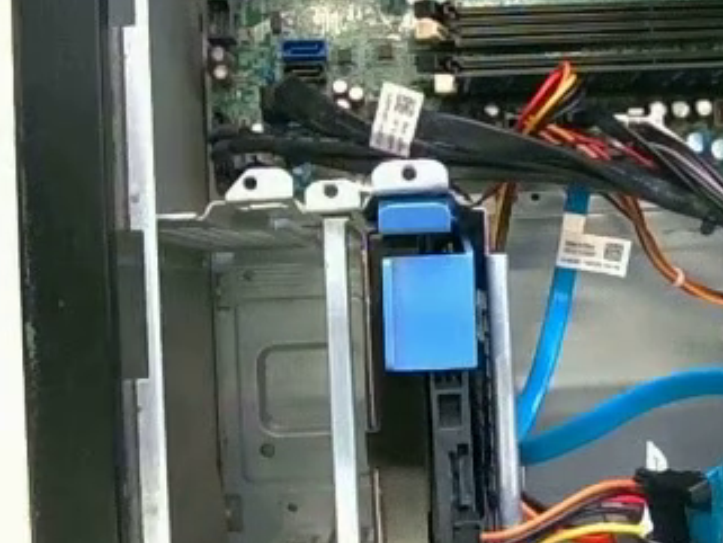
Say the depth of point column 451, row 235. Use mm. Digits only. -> 211
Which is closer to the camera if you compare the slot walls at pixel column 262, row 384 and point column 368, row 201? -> point column 368, row 201
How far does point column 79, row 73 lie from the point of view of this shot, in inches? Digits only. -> 7.6
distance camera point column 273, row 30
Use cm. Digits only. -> 34.8
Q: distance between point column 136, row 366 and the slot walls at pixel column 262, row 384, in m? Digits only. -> 0.167
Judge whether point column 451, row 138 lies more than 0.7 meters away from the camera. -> no
